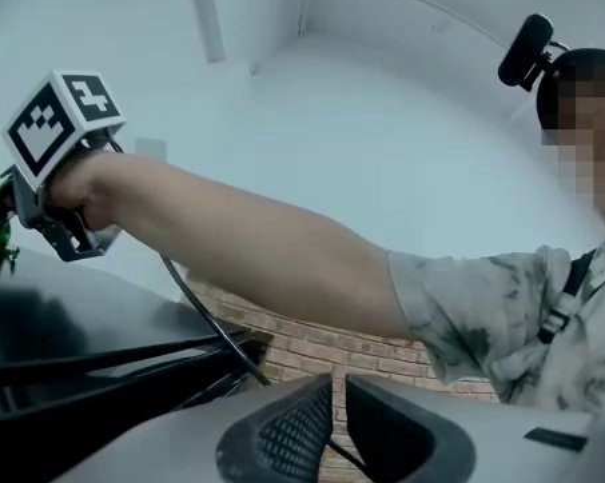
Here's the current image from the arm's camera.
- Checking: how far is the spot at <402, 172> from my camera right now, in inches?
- 30.5 in.
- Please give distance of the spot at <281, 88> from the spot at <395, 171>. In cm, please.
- 72.0 cm.
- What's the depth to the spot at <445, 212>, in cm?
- 71.6 cm.
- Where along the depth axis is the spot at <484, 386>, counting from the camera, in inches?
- 22.9 in.
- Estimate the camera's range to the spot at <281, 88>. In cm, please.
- 94.5 cm.
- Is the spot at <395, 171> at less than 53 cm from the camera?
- No.
